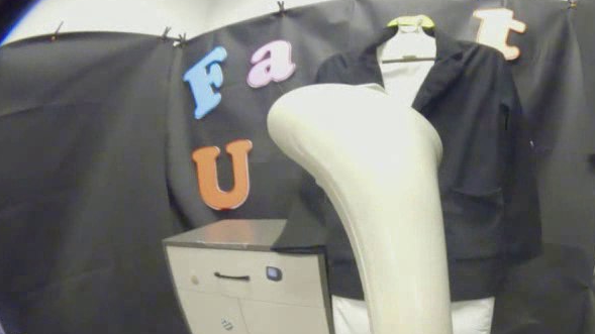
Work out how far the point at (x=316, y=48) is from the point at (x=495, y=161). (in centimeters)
Around 90.6 centimeters.

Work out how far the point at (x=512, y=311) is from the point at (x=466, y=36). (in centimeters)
Around 119.3 centimeters.

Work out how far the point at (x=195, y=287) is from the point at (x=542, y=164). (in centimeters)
Around 119.9 centimeters.

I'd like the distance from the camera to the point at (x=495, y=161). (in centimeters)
It's 51.6 centimeters away.

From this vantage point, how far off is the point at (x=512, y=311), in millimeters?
That's 850 millimeters.

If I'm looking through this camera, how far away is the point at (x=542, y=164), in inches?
About 34.9 inches from the camera.

